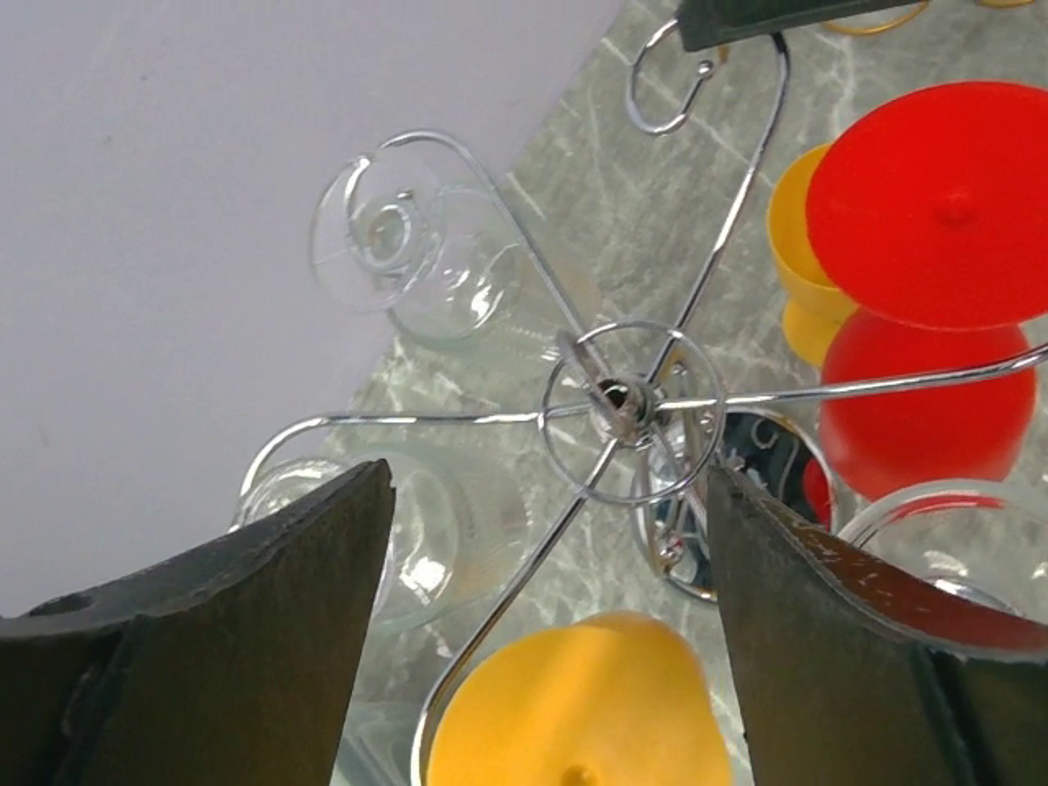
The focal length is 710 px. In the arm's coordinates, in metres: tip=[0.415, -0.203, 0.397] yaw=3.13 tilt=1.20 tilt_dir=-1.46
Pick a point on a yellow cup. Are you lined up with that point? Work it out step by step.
Yellow cup: pixel (819, 307)
Where the gripper would land if lowered vertically: (730, 573)
Gap right in the image ≈ 0.068 m
Gap up in the image ≈ 0.137 m
Image right, in the arm's axes = (cos(yaw), sin(yaw)) = (cos(3.13), sin(3.13)) = (-1.000, 0.012)
Image up, in the arm's axes = (-sin(yaw), cos(yaw)) = (-0.012, -1.000)
Move = gap right · image right + gap up · image up = 0.068 · (-1.000, 0.012) + 0.137 · (-0.012, -1.000) = (-0.070, -0.136) m
Goal = tip + move = (0.415, -0.203) + (-0.070, -0.136) = (0.345, -0.339) m
Length of the move = √((-0.070)² + (-0.136)²) = 0.153 m
Lined up (within 0.02 m)? 0.153 ≥ 0.02, so no
